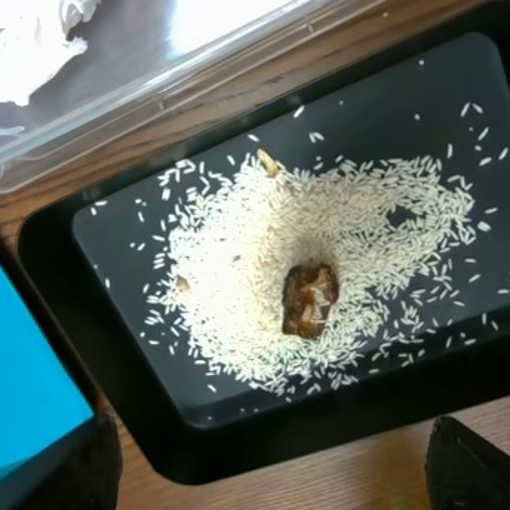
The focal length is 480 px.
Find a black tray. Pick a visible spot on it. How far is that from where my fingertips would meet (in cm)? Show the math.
Where the fingertips would meet: pixel (270, 441), depth ≈ 9.5 cm
Black tray: pixel (208, 435), depth ≈ 32.2 cm
Forward = object depth − fingertip depth = 32.2 − 9.5 = 22.7 cm
Right of the fingertips ≈ -4.2 cm
Down from the fingertips ≈ 7.9 cm
Straight-line distance = √(forward² + right² + down²) = √(22.7² + (-4.2)² + 7.9²) = 24.4 cm
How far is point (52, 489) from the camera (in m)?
0.068
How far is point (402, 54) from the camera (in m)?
0.233
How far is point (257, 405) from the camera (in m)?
0.315
